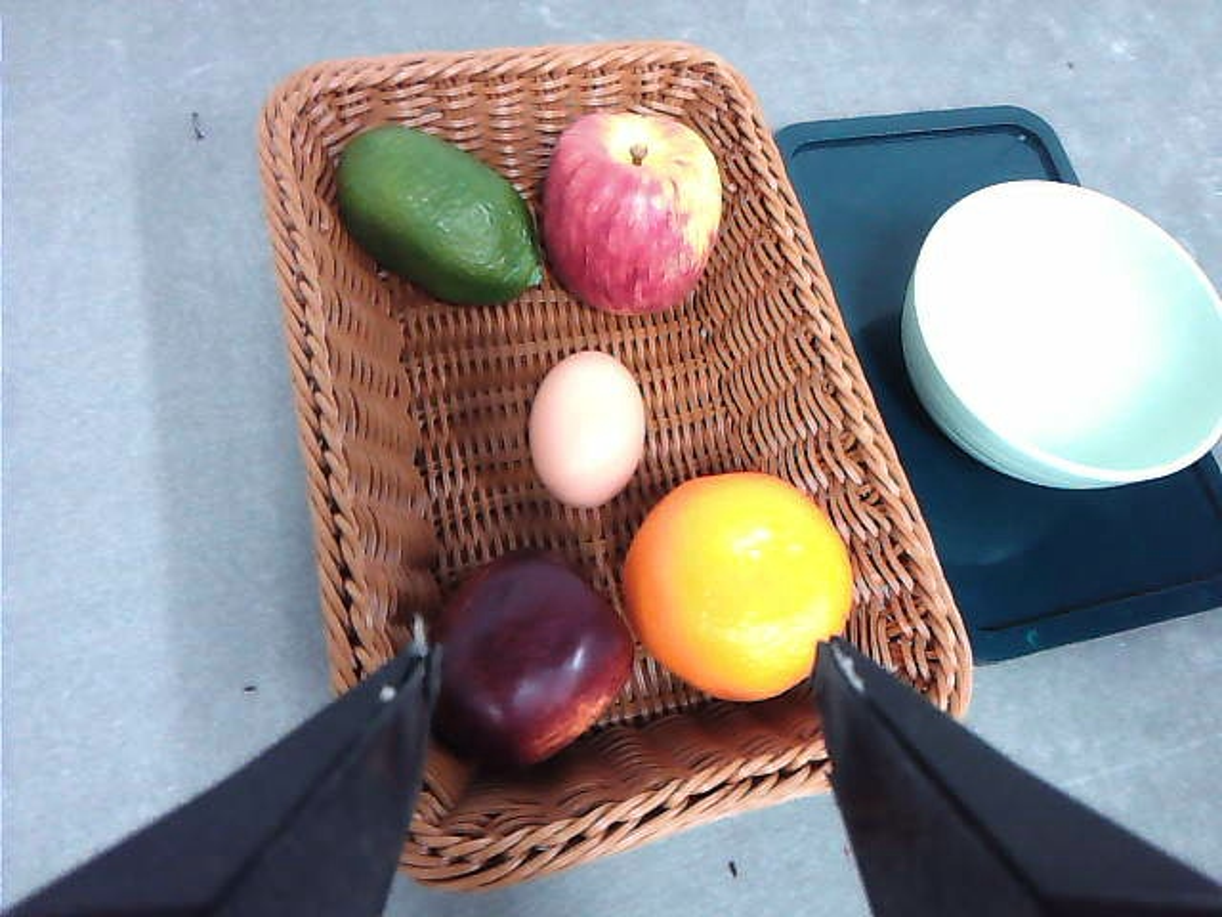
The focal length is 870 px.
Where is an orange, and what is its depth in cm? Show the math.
Location: (736, 572)
Edges: (672, 669), (803, 494)
Size in pixels = sqrt((803 - 672)^2 + (669 - 494)^2) = 219 px
True size ≈ 7.3 cm
Depth = focal length * true size / size in pixels = 870 * 7.3 / 219 = 29.0 cm
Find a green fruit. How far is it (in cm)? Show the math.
Location: (426, 209)
Edges: (405, 276), (474, 160)
Size in pixels = sqrt((474 - 405)^2 + (276 - 160)^2) = 135 px
True size ≈ 5.2 cm
Depth = focal length * true size / size in pixels = 870 * 5.2 / 135 = 33.5 cm
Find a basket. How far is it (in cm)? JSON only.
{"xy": [413, 386], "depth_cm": 34.9}
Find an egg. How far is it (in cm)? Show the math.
Location: (587, 411)
Edges: (587, 352), (587, 507)
Size in pixels = 507 - 352 = 155 px
True size ≈ 5.9 cm
Depth = focal length * true size / size in pixels = 870 * 5.9 / 155 = 33.1 cm
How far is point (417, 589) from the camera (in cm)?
30.5
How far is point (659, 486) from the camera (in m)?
0.35
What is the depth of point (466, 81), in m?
0.35
